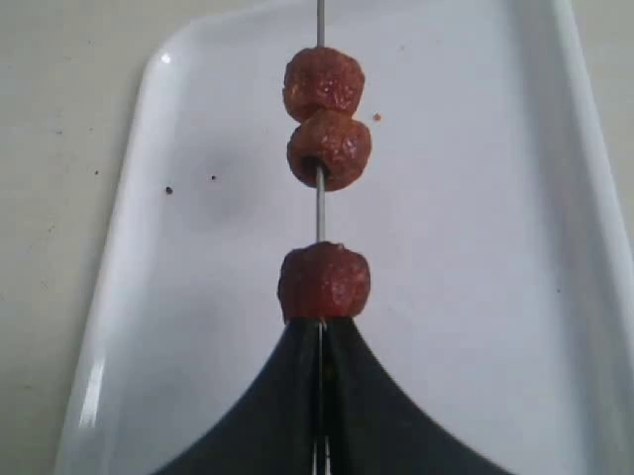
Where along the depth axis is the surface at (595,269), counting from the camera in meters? 0.148 m, roughly.
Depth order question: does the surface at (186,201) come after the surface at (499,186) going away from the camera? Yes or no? yes
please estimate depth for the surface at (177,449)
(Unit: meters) 0.175 m.
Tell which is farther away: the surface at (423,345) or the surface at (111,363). That's the surface at (111,363).
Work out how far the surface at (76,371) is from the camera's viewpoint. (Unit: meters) I'd estimate 0.192 m.
